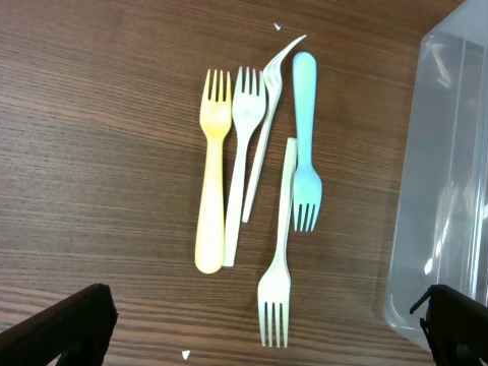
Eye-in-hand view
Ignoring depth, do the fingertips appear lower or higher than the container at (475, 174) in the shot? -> lower
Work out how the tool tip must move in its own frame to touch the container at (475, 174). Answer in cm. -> 14.0 to the right, 2.1 down, 13.4 forward
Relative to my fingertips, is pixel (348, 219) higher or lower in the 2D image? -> higher
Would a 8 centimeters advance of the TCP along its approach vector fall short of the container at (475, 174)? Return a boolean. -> true
